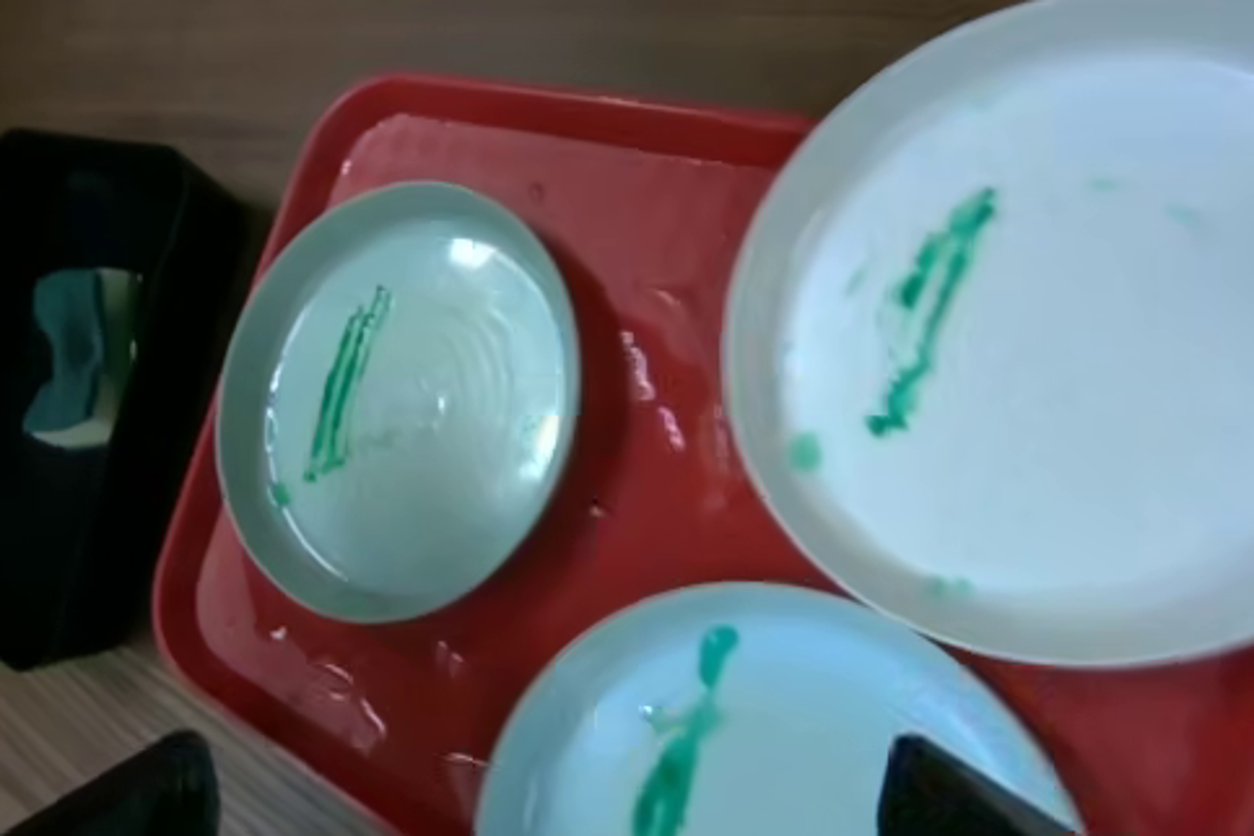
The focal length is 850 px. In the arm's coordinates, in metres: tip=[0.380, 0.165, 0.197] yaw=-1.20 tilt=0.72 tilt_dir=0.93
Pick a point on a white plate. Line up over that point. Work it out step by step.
White plate: at (1076, 312)
Going straight down, the gripper lands at: (808, 664)
Error right in the image: about 0.082 m
Error up in the image: about 0.104 m
Image right, in the arm's axes = (cos(yaw), sin(yaw)) = (cos(-1.20), sin(-1.20)) = (0.362, -0.932)
Image up, in the arm's axes = (-sin(yaw), cos(yaw)) = (0.932, 0.362)
Move = error right * image right + error up * image up = 0.082 * (0.362, -0.932) + 0.104 * (0.932, 0.362) = (0.127, -0.039) m
New position = tip + move = (0.380, 0.165) + (0.127, -0.039) = (0.507, 0.126) m
Length of the move = sqrt(0.127^2 + (-0.039)^2) = 0.133 m
Already lined up (within 0.02 m)? 0.133 >= 0.02, so no
